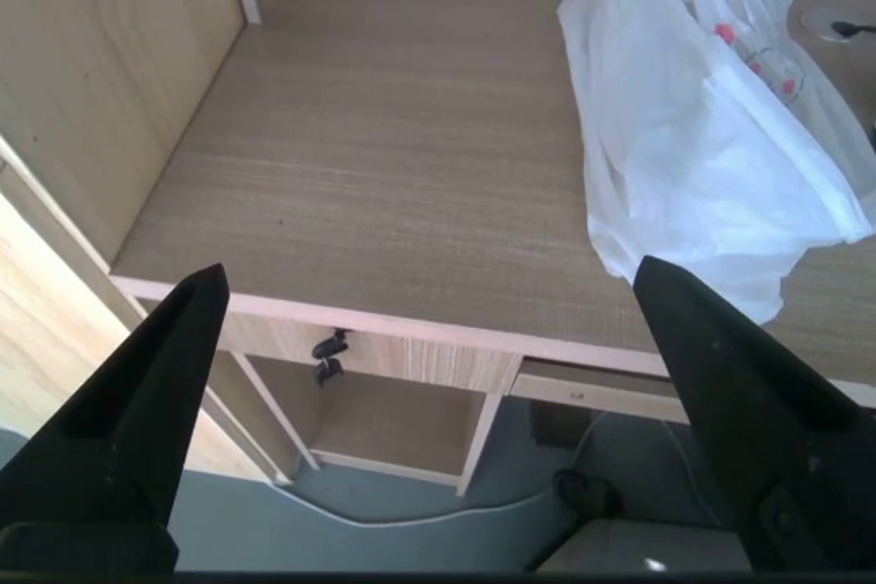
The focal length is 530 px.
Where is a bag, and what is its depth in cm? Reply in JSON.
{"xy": [719, 146], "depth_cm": 27.2}
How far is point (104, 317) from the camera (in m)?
0.430
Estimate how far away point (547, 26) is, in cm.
54.2
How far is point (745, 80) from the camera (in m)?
0.268
